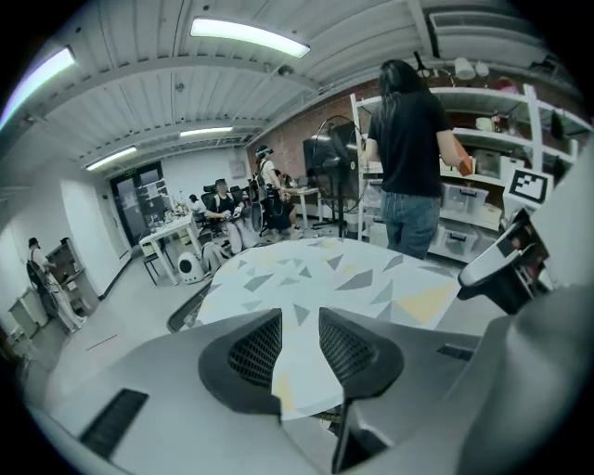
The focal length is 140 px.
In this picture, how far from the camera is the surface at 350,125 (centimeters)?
160.5 cm.
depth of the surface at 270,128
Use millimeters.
3353 mm.
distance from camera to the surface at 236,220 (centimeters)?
205.1 cm.
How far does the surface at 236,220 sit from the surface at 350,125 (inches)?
85.2 in.
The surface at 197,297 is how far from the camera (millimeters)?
450 mm.
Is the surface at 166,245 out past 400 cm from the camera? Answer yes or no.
No.
